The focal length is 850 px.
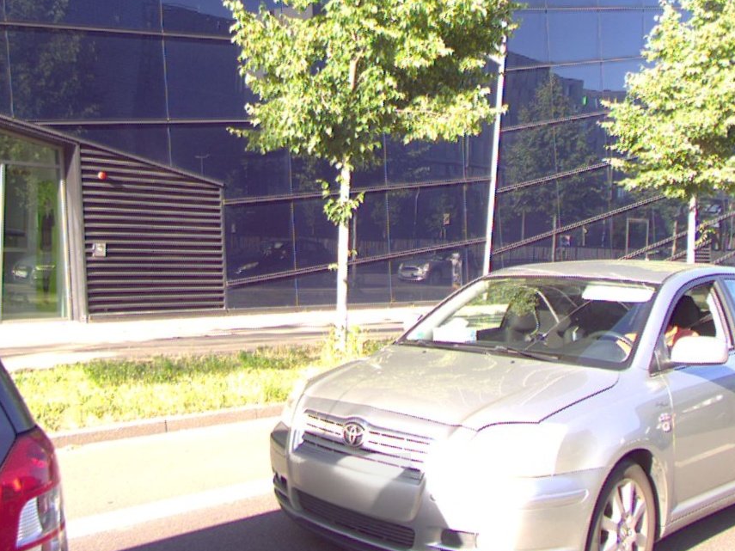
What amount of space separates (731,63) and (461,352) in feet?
44.3

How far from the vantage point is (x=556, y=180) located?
2238cm

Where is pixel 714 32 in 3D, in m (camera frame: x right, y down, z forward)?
(6.25, -4.30, 16.65)

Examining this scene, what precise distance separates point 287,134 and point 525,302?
225 inches

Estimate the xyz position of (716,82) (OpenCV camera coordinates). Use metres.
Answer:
(6.22, -3.38, 16.53)

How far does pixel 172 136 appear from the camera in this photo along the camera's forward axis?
1352cm

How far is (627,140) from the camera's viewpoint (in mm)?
18045

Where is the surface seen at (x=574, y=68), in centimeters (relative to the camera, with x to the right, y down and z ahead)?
(521, -512, 2278)

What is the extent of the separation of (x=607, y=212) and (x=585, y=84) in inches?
138

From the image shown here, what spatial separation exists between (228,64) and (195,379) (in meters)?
7.24

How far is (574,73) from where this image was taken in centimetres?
2280

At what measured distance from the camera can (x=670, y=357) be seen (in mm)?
4989

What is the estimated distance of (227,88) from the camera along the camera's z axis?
14215 millimetres

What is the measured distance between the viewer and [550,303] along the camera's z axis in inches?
232

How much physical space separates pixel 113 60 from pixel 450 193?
8.77 meters

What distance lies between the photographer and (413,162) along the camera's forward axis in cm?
1812

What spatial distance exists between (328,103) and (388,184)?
27.3ft

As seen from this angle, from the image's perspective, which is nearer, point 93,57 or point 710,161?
point 93,57

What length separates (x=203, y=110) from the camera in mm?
13860

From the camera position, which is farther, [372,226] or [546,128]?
[546,128]

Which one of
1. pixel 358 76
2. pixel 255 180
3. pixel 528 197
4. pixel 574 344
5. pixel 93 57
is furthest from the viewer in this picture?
pixel 528 197

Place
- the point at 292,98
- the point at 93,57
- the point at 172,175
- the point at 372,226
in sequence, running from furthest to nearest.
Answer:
1. the point at 372,226
2. the point at 172,175
3. the point at 93,57
4. the point at 292,98

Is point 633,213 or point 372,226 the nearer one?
point 372,226
